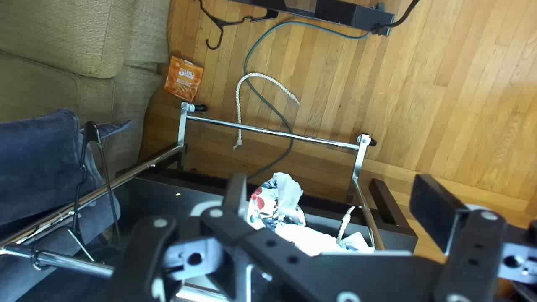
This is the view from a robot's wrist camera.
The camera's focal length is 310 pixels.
(1) Would you mind estimating how wide the orange packet is in centimetres?
Solution: 14.3
(2) Which lies at the greater depth: the couch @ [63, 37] or the orange packet?
Solution: orange packet
